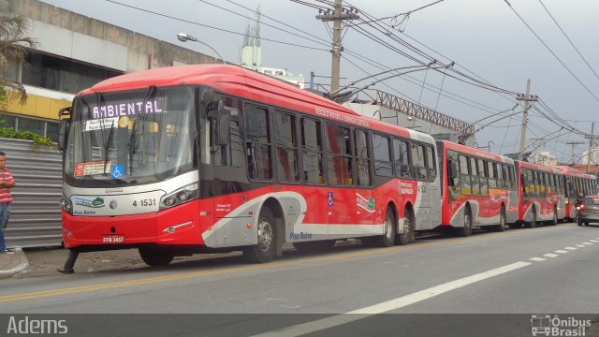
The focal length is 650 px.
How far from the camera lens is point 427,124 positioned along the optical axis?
193 feet

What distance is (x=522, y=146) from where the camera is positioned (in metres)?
44.8

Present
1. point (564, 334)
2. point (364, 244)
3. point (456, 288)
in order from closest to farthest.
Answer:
point (564, 334), point (456, 288), point (364, 244)

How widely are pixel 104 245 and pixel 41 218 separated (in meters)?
4.12

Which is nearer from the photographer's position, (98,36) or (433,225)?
(433,225)

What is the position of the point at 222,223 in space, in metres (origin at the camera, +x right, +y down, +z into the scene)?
(-1.24, 0.88, 10.40)

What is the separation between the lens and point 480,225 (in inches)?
987

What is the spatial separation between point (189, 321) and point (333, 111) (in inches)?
362

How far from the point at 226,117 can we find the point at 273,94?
2377mm

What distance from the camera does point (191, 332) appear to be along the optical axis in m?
5.74

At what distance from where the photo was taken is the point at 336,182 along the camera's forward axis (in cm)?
1430

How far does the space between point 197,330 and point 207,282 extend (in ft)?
9.88

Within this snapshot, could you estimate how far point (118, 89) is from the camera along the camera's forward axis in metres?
10.4

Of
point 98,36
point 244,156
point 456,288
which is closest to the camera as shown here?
point 456,288

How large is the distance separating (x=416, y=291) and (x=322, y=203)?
5099mm

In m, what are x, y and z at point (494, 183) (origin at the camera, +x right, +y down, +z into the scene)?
(8.18, 0.61, 27.16)

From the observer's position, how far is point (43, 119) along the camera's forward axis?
23.9 m

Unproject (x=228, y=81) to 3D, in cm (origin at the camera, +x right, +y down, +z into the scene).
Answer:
(-120, -147, 1103)

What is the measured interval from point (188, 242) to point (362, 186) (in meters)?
6.57

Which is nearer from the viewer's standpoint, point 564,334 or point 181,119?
point 564,334

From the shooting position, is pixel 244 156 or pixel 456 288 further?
pixel 244 156

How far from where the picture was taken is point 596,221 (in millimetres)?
33906

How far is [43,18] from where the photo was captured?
23812 mm
